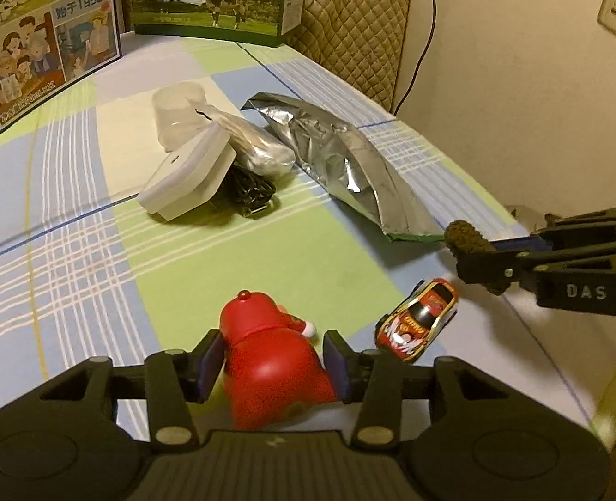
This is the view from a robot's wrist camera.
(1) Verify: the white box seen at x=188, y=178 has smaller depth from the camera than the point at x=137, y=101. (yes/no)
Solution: Yes.
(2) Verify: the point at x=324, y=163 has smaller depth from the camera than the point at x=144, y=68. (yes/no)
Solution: Yes.
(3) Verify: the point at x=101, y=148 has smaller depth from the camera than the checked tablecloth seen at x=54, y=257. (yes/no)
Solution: No.
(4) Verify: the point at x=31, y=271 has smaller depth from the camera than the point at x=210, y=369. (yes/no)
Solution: No.
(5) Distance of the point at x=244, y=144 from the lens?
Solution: 248 millimeters.
